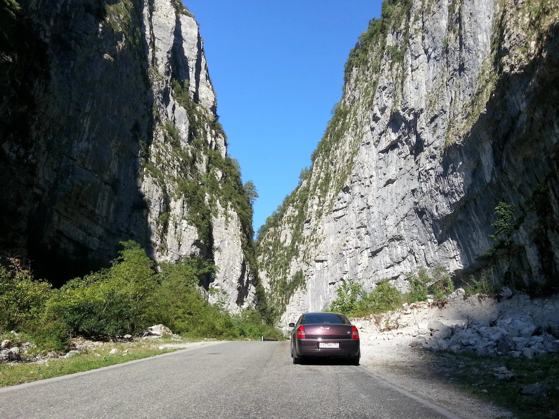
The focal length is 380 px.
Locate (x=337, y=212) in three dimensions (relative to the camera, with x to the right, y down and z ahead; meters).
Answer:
(8.97, 0.50, 58.63)

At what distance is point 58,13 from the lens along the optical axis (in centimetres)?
3136

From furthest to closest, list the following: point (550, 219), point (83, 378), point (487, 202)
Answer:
point (487, 202), point (550, 219), point (83, 378)

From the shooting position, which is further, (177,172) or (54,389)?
(177,172)

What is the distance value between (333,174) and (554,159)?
44911 mm

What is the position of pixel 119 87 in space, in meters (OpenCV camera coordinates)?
(-16.50, -12.58, 38.96)

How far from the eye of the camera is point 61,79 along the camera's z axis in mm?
30552

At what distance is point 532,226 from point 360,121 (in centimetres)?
3836

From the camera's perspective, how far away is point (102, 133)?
117 feet

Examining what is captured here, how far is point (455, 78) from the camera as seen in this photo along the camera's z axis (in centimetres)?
3463

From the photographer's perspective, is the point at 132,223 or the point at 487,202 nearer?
the point at 487,202

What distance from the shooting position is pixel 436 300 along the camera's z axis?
21193 millimetres

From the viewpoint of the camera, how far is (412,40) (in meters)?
43.8

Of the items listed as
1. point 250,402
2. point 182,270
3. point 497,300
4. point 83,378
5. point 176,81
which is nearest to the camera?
point 250,402

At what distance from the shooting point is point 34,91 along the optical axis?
27.9m

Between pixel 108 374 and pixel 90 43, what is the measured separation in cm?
3504

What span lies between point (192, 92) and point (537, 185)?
2164 inches

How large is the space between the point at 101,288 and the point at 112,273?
685 cm

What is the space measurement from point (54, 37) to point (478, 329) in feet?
117

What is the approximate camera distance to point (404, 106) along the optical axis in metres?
42.1

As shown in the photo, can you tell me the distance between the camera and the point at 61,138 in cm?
3038

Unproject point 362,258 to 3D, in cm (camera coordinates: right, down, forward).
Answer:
(1119, 660, 5085)

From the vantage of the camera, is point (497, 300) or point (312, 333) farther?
point (497, 300)
